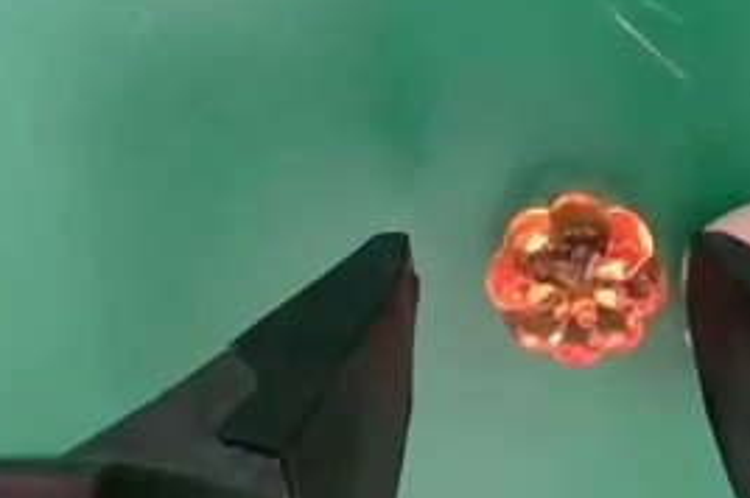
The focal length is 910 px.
(1) How wide should I open the fingers to get around the orange pumpkin, in cm?
Solution: 2.4 cm
(2) Give me the depth of the orange pumpkin.
A: 19.6 cm
B: 12.3 cm
Solution: B
